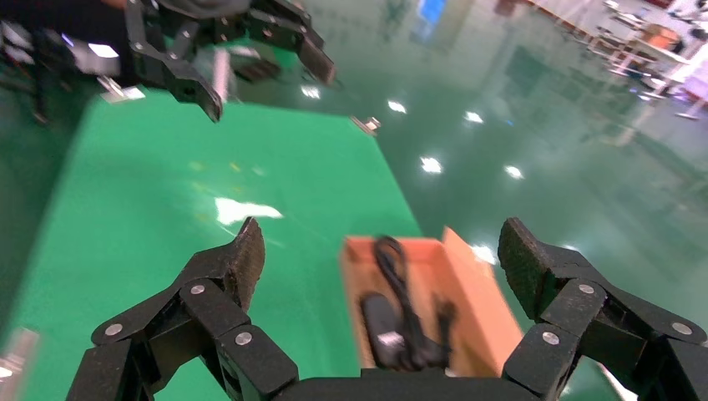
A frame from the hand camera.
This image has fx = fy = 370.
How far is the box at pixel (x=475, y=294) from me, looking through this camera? 591 millimeters
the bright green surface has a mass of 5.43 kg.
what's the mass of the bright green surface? it's 5.43 kg.
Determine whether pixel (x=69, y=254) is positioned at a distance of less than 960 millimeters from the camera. yep
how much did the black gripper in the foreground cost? i can't tell what the gripper cost from a photo.
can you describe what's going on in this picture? black gripper fingers frame the bottom of the view, over a bright green surface with an open orange box that holds a black cord and a dark block-shaped item. another black gripper-like device hangs at the top left. behind it all is a shiny green floor with light reflections and some blurry cluttered tables at the top right.
